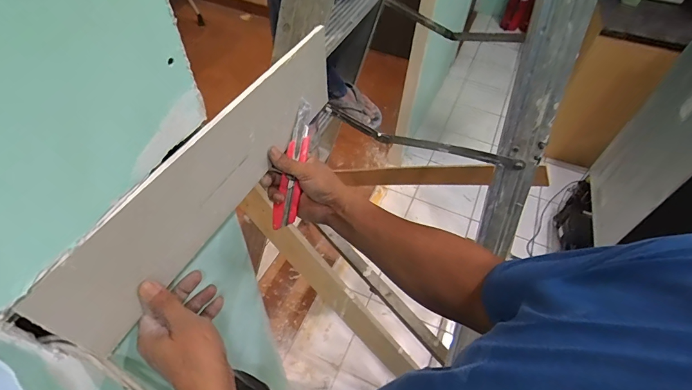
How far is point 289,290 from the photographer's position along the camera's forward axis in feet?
5.097

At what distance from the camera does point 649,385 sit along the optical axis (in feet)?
0.621

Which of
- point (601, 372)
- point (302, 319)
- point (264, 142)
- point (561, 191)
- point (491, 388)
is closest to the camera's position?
point (601, 372)

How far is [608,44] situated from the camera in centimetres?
165.6

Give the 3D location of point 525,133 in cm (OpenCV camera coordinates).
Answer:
(25.3, -8.7, 52.3)

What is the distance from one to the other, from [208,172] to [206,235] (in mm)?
76

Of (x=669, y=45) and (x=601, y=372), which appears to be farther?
(x=669, y=45)

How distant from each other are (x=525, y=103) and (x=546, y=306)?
0.311 m

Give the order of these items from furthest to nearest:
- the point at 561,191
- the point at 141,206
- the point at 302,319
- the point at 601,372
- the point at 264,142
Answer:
the point at 561,191
the point at 302,319
the point at 264,142
the point at 141,206
the point at 601,372

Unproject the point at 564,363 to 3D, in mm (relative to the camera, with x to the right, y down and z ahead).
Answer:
(134, 103, 228)

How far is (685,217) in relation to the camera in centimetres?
114.3

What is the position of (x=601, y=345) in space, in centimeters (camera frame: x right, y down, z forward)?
(15.4, 9.0, 22.4)

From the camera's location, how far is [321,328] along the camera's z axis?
4.867 feet

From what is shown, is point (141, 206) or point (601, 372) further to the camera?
point (141, 206)

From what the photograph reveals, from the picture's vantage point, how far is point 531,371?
0.779ft

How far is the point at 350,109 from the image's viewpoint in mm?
967

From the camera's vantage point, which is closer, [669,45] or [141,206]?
[141,206]

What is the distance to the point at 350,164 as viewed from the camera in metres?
2.138

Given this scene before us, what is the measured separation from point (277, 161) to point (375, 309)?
1117mm

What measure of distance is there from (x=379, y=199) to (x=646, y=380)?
1.811 meters

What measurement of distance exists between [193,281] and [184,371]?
107 millimetres

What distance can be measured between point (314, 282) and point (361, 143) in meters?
1.317

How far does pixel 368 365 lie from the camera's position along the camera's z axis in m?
1.382
